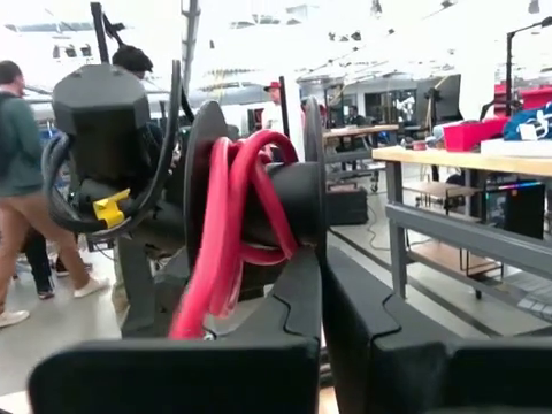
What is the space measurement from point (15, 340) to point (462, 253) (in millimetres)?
2729

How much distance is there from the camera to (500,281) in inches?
60.31

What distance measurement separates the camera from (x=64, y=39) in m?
4.692

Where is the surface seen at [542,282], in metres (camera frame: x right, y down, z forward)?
(1.035, 0.293, 1.419)

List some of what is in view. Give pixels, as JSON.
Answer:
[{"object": "coil", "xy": [243, 213]}]

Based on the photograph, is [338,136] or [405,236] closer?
[405,236]

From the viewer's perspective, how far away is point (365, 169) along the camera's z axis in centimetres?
515.6

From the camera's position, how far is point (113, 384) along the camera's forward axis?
35 mm

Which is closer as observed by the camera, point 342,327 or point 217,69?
point 342,327

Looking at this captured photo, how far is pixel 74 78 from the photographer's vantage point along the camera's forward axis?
0.856 feet

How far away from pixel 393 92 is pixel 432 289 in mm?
3586

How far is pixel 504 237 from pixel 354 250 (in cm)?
205.4

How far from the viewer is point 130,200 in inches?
11.05

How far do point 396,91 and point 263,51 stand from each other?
6.395 ft

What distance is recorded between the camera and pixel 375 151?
1.929 metres

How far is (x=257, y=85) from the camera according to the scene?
5193mm

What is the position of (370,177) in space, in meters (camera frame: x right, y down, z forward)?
(1.327, -0.411, 5.172)

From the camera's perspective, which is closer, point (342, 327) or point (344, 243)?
point (342, 327)
